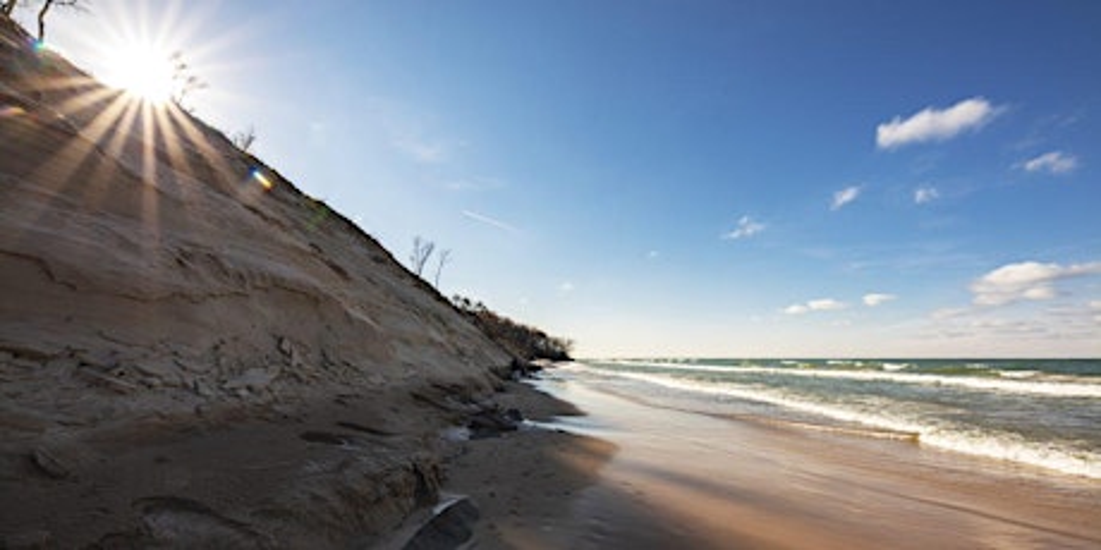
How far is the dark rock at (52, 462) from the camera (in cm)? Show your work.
Opposite edges: (32, 449), (65, 477)
True span ≈ 25.1 cm
Span in the image = sqrt((65 - 32)^2 + (477 - 449)^2) = 43 px
Focal length ≈ 580 px
Distance from the camera = focal length * true span / span in the image = 580 * 25.1 / 43 = 338.6 cm
